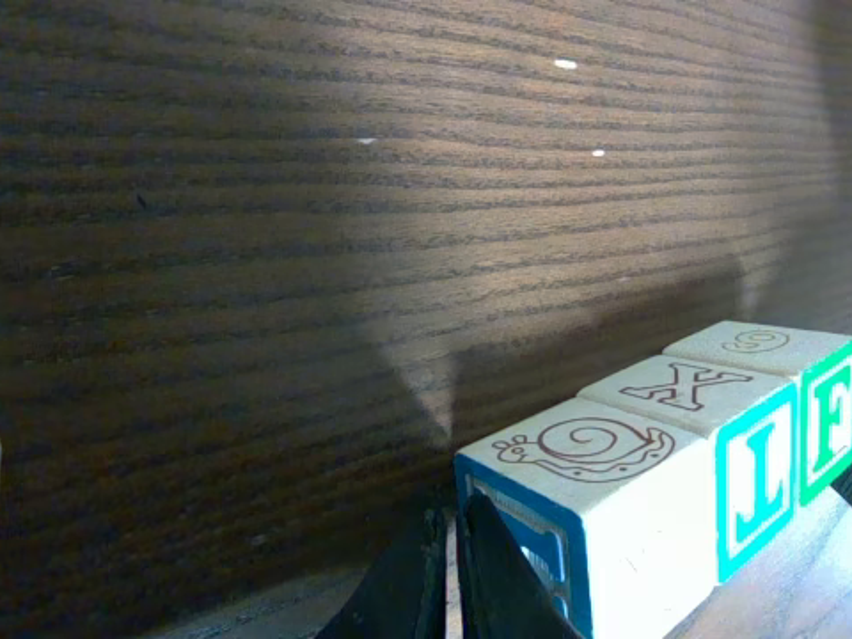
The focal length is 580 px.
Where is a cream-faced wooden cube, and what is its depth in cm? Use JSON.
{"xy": [593, 476], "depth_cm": 8.3}
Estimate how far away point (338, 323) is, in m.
0.084
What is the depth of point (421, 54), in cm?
8.7
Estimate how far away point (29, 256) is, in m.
0.061
